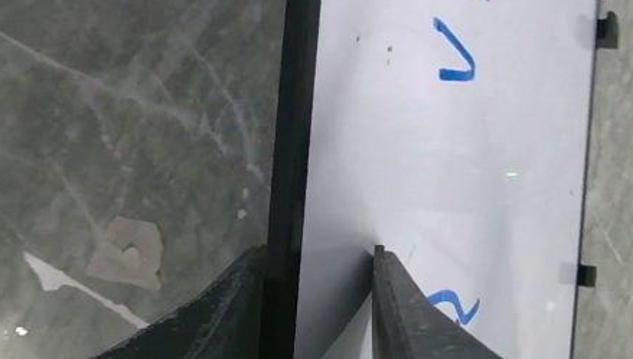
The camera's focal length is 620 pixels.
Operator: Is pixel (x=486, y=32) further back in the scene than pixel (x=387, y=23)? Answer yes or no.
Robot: yes
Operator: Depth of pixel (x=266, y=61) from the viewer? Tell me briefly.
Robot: 31.9 centimetres, roughly.
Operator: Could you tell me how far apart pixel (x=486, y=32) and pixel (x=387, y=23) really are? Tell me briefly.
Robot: Close to 5.2 centimetres.
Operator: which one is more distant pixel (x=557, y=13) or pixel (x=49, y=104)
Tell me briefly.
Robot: The farther one is pixel (x=49, y=104).
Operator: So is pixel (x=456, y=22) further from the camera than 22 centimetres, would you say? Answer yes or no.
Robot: no
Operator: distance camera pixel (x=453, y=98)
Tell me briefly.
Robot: I'd estimate 17.2 centimetres.
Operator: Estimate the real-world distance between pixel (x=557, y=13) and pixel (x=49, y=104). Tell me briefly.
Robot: I get 21.6 centimetres.
